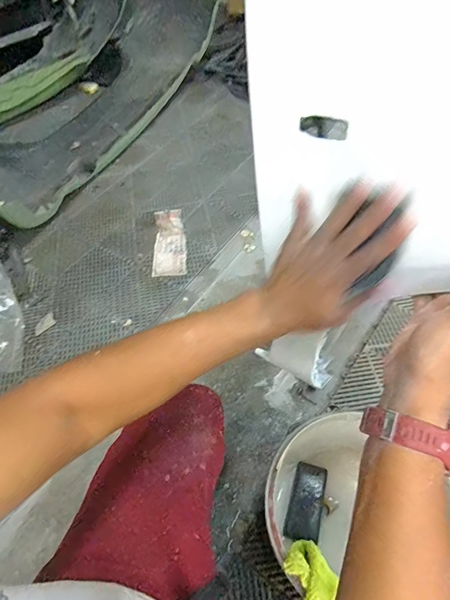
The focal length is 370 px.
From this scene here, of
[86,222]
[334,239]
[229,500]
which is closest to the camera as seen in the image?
[334,239]

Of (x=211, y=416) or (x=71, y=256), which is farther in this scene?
(x=71, y=256)

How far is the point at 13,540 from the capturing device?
81.3 cm

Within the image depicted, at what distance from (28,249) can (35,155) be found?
587mm

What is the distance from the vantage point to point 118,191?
1.492 meters

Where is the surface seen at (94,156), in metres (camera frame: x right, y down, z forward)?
(-0.548, -0.603, 1.577)

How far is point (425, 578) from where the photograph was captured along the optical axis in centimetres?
22.8

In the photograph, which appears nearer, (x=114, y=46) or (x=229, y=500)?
(x=229, y=500)

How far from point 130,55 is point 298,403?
6.452ft

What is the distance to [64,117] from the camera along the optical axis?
174.3 cm

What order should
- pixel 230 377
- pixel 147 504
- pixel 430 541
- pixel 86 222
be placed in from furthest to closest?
1. pixel 86 222
2. pixel 230 377
3. pixel 147 504
4. pixel 430 541

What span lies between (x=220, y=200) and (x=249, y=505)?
3.440 feet

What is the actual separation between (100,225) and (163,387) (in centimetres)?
116.2

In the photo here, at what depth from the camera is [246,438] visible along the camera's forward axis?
940 mm

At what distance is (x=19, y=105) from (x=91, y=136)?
1.414ft

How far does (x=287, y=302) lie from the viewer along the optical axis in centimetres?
39.8

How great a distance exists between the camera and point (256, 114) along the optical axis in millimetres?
370

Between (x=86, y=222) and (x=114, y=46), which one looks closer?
(x=86, y=222)

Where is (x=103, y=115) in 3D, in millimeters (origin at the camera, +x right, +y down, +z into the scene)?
(-577, -879, 1787)

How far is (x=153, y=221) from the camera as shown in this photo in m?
1.390

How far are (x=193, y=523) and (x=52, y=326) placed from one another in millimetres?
805

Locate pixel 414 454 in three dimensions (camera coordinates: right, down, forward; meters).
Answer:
(0.136, 0.111, 0.261)

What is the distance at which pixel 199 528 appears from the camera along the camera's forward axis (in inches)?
20.94
